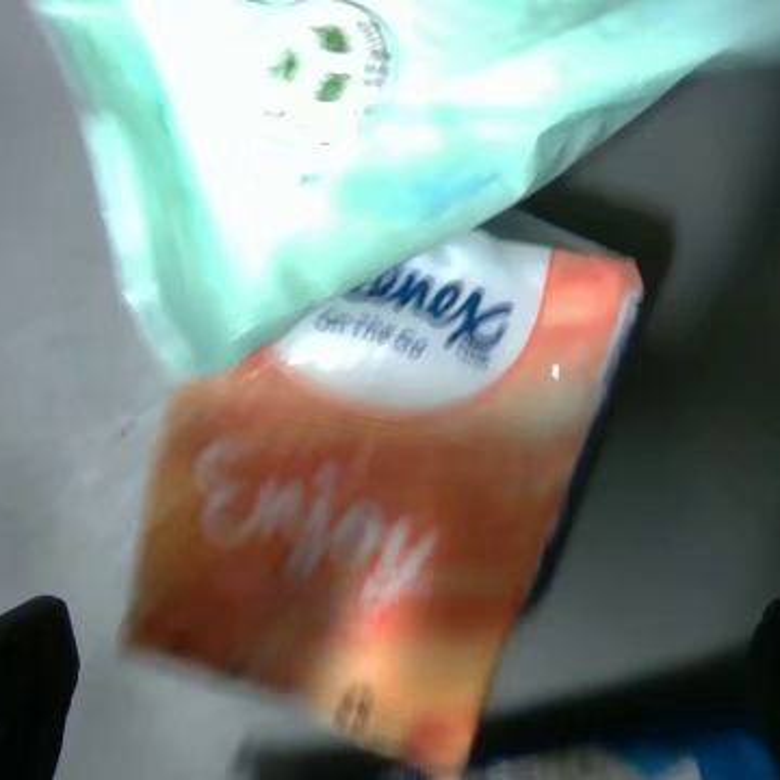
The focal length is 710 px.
**Quick one: lateral offset from the jaws to the pale green translucent plastic pouch seen at (323, 180)?**
0.8cm to the left

**To line the tool tip up with the pale green translucent plastic pouch seen at (323, 180), do you move up or down in the image?**
Up

**How much approach distance remains between the fingertips and the pale green translucent plastic pouch seen at (323, 180)?**
1.4cm

